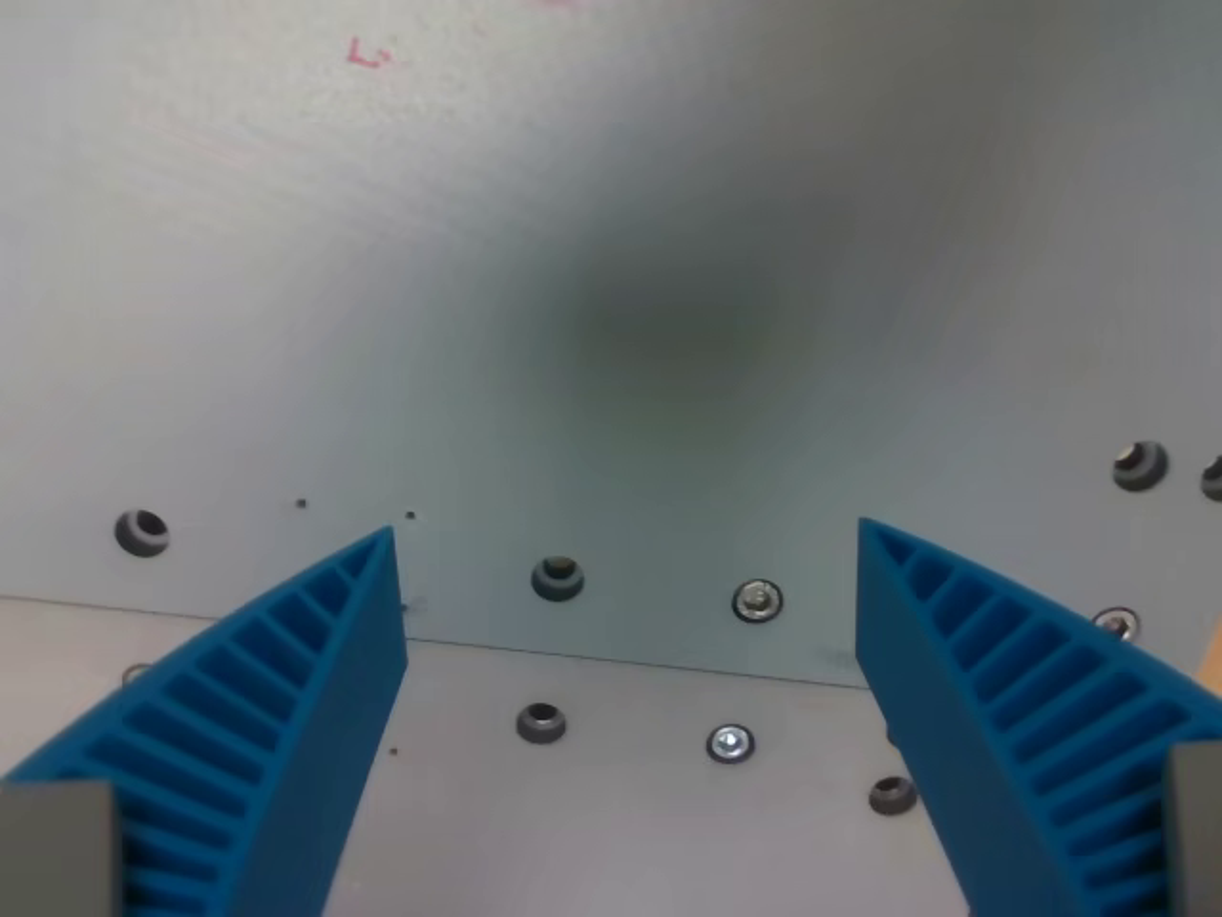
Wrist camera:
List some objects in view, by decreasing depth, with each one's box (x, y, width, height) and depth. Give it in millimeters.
- metal screw: [706, 724, 48, 40]; 428 mm
- metal screw: [1092, 608, 48, 34]; 412 mm
- metal screw: [731, 579, 52, 44]; 406 mm

